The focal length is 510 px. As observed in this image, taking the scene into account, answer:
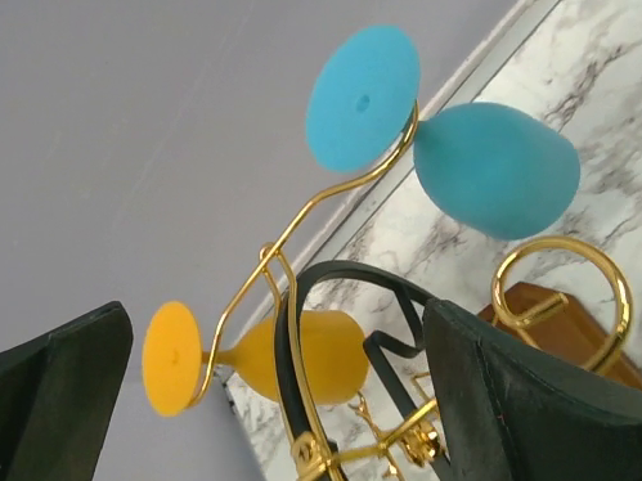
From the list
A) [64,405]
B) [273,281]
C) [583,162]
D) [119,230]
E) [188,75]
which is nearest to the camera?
[64,405]

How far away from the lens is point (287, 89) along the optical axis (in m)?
0.444

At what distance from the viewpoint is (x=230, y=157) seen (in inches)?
18.54

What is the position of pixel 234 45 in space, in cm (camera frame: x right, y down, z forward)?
(-6.7, -15.2, 39.1)

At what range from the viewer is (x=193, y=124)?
1.397ft

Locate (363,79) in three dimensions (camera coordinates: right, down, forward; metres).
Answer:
(0.021, -0.080, 0.252)

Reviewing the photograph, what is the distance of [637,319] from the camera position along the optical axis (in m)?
0.381

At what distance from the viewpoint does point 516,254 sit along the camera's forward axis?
0.185 m

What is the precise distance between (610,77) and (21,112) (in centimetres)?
45.6

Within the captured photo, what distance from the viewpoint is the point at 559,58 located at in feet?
1.473

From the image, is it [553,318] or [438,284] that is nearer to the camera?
[553,318]

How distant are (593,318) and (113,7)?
0.418m

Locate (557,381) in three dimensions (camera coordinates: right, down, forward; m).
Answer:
(0.040, 0.024, 0.086)

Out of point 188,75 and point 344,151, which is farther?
point 188,75

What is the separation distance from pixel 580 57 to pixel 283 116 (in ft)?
0.854

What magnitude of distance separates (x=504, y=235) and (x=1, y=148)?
0.365 m

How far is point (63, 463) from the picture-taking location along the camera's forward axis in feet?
0.338

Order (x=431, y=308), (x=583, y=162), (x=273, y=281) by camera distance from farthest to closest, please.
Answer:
(x=583, y=162), (x=273, y=281), (x=431, y=308)

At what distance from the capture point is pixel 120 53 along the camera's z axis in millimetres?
354

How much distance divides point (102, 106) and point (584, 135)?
388 millimetres

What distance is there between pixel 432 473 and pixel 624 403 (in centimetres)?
44.6

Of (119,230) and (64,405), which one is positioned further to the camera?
(119,230)

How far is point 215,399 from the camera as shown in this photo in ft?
2.349
